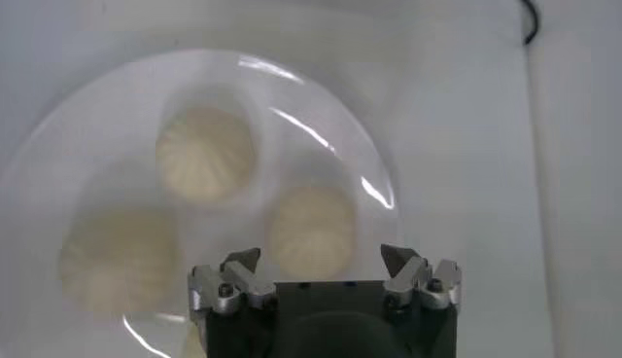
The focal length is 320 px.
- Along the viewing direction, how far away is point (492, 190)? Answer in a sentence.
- In this image, the depth of point (492, 190) is roughly 345 millimetres.
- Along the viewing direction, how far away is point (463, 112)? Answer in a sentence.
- In this image, the depth of point (463, 112) is roughly 354 millimetres.
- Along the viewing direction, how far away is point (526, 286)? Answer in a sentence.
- In this image, the depth of point (526, 286) is roughly 335 millimetres.
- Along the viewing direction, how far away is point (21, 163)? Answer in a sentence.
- In this image, the depth of point (21, 163) is roughly 237 millimetres.
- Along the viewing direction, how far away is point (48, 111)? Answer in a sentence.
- In this image, the depth of point (48, 111) is roughly 272 millimetres.
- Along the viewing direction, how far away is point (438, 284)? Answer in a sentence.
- In this image, the depth of point (438, 284) is roughly 152 millimetres.
